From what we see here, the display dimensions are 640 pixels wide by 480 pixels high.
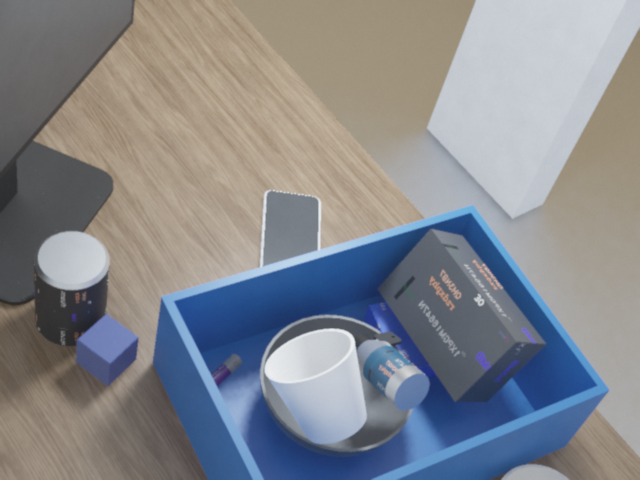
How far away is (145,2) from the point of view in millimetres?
1474

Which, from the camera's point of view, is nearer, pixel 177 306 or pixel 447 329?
pixel 177 306

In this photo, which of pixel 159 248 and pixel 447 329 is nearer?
pixel 447 329

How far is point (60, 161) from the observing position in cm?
124.2

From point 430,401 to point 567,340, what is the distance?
0.17 m

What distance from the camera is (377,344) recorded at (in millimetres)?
1046

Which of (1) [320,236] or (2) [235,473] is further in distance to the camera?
(1) [320,236]

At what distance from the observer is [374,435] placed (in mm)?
1077

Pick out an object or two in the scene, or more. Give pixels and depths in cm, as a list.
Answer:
- box (460,317): 108.1 cm
- bottle (390,372): 101.3 cm

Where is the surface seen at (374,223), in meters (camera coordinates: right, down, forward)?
(0.068, -0.021, 1.292)

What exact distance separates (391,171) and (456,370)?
1.57m

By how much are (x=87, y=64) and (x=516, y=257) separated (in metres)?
1.51

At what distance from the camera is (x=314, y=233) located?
4.106ft

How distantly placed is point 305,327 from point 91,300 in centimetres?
22.9

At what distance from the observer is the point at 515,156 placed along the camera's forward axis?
8.188ft

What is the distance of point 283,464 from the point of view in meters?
1.05

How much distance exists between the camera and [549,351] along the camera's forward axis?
110.5 cm

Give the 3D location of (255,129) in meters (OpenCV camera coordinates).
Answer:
(-0.084, -0.145, 1.356)
